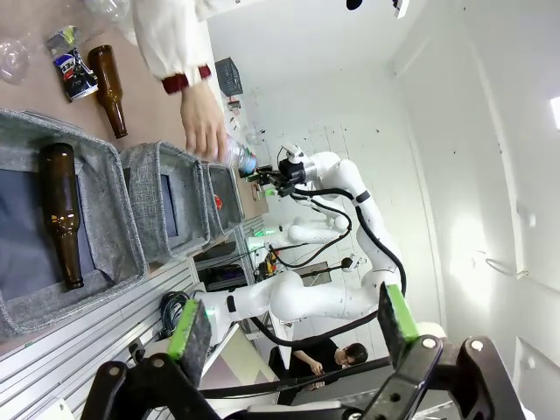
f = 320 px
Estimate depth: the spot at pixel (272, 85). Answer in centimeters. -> Maybe 331 centimetres.
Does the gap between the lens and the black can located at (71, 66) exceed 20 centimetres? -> yes
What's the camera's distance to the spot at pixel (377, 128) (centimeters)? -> Somewhere near 334 centimetres.
